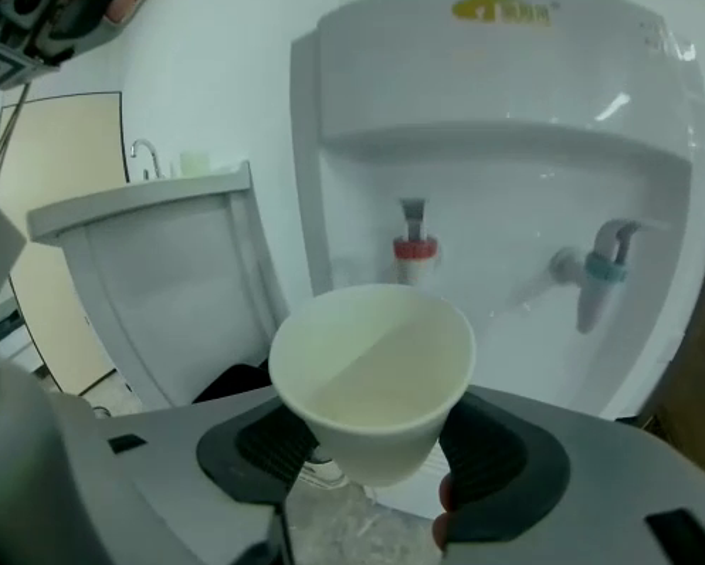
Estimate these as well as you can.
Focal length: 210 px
the camera and the spot at pixel (251, 327) more than 30 centimetres apart?
Yes.
Which object has the greater depth, the spot at pixel (209, 136) or the spot at pixel (297, 294)?
The spot at pixel (297, 294).
What distance is there between the spot at pixel (275, 188) and the spot at pixel (251, 327)?
41.5 centimetres.
Tell which is farther away: the spot at pixel (275, 188) or the spot at pixel (204, 232).
The spot at pixel (275, 188).
Find the depth of the spot at pixel (275, 165).
55.8 centimetres.
